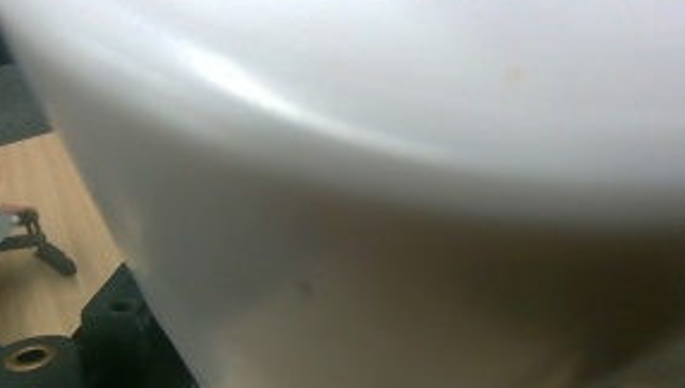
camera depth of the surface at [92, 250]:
20 inches
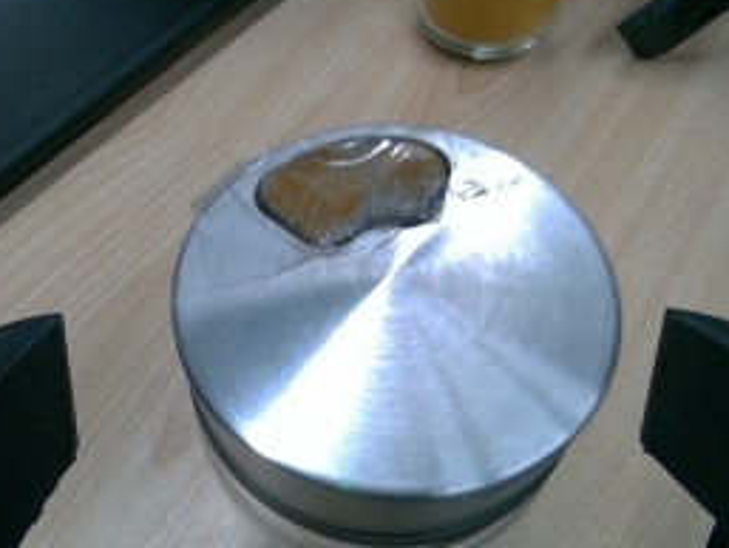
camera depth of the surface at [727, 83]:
8 inches
